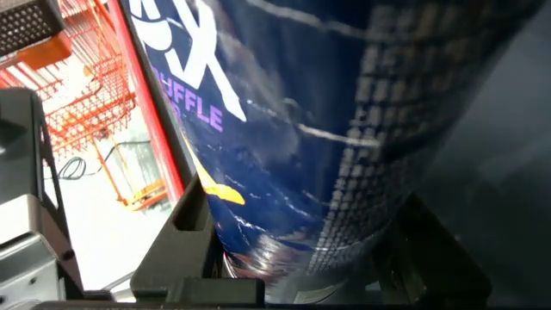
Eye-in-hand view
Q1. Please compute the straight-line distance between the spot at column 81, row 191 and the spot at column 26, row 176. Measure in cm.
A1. 99.8 cm.

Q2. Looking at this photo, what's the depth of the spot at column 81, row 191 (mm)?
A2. 1193 mm.

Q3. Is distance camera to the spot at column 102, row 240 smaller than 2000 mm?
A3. Yes.

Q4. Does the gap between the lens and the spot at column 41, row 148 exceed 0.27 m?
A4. Yes.

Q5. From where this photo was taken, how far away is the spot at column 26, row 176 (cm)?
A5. 34.4 cm.

